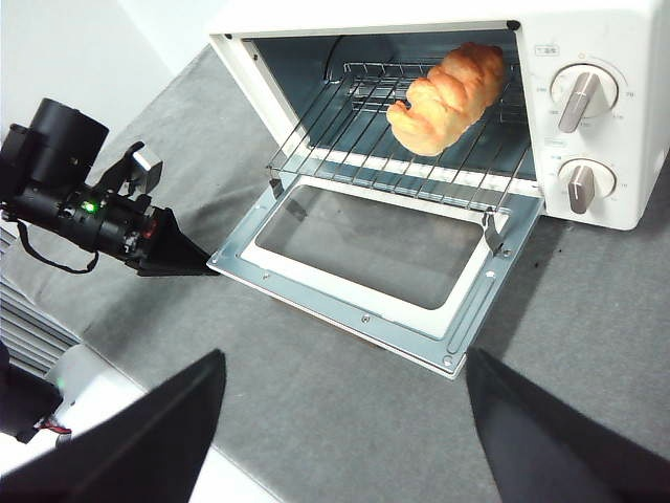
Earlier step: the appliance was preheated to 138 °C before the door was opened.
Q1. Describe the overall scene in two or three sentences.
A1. A white toaster oven with its door open sits on a grey surface, and a golden-brown piece of bread rests on its wire rack. A black robot arm on the left reaches toward the open door. Two dark, blurry gripper fingers are visible at the bottom of the view.

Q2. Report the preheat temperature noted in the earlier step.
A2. 138 °C

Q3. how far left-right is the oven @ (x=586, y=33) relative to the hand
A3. Right 4.9 inches

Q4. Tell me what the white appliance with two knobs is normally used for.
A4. It is normally used for toasting, baking or heating food.

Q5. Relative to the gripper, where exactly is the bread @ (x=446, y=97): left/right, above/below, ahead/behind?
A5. Right 3.2 inches / up 1.9 inches / forward 11.4 inches

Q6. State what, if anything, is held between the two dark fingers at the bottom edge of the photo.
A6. Nothing

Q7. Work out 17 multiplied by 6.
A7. 102

